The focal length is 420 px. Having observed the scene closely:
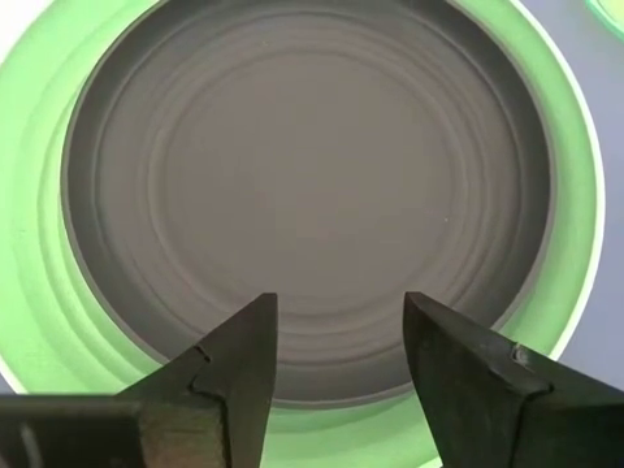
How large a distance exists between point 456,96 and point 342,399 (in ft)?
0.444

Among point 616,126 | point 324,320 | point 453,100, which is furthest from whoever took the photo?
point 616,126

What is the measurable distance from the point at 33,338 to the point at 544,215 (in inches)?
7.73

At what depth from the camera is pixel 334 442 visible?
0.149 meters

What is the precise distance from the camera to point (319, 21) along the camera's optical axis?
0.200m

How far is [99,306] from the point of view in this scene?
0.548ft

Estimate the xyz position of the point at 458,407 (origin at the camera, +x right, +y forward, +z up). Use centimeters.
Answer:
(2.7, 7.8, -3.2)

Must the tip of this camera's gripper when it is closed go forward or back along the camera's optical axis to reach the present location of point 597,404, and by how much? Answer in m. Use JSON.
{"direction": "back", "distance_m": 0.062}

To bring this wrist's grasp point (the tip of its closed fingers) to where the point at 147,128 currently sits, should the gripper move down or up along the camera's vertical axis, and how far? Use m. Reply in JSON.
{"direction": "up", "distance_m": 0.066}

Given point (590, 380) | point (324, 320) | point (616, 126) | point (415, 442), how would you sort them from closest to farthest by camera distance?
point (590, 380), point (415, 442), point (324, 320), point (616, 126)

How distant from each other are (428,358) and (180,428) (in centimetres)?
6.2

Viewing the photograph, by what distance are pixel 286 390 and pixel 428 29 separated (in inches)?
6.45

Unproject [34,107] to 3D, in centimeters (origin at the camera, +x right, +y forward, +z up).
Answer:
(-12.2, 18.0, 5.6)

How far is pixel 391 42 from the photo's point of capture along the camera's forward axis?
195 mm

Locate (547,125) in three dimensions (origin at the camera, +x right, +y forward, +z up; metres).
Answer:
(0.095, 0.173, 0.044)

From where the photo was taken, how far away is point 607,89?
227 millimetres

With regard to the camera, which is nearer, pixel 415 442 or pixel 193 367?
pixel 193 367

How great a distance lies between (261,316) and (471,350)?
0.042 metres

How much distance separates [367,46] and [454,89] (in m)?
0.045

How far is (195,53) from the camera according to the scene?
190 millimetres

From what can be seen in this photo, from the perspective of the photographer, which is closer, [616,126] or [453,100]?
[453,100]

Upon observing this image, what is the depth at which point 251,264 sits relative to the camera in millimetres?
171

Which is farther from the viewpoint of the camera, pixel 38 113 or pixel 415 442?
pixel 38 113

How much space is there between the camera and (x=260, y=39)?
19.7 cm

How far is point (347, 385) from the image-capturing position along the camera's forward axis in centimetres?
15.5

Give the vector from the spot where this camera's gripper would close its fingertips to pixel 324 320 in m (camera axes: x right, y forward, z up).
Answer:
(-0.002, 0.055, -0.014)

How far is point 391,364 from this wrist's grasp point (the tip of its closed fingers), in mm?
61
